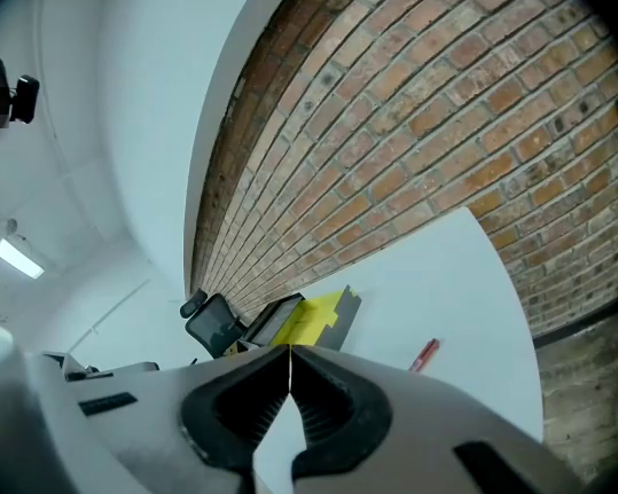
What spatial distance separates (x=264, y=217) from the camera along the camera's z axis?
0.702 metres

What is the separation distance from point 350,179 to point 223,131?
511 mm

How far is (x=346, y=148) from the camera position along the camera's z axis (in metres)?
0.426

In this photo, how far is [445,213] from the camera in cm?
38.9

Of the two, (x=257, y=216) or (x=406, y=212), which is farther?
(x=257, y=216)

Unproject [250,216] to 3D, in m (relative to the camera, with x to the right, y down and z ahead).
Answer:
(-0.257, -0.139, 0.736)

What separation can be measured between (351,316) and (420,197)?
1.118 feet

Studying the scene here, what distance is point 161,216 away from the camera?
3.056ft

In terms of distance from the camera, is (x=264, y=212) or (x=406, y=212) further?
(x=264, y=212)

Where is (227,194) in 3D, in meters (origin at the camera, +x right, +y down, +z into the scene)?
(-0.368, -0.246, 0.731)

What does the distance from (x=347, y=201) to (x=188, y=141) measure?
0.570 m

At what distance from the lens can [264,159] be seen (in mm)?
553

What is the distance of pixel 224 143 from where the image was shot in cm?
58.5

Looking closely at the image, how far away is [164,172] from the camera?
0.640 metres

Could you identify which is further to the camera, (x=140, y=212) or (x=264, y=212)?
(x=140, y=212)

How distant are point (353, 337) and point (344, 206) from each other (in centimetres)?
36.3

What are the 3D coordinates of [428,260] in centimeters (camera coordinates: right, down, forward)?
(24.6, 2.5, 32.4)

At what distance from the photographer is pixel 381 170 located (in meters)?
0.417

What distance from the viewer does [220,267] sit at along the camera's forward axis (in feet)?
3.916

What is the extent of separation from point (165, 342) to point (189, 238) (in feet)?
7.273

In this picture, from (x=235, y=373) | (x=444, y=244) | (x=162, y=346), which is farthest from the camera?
(x=162, y=346)

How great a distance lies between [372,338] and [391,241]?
1.048 ft

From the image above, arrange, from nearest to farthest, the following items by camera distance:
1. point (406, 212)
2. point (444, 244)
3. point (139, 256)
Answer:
point (444, 244) < point (406, 212) < point (139, 256)
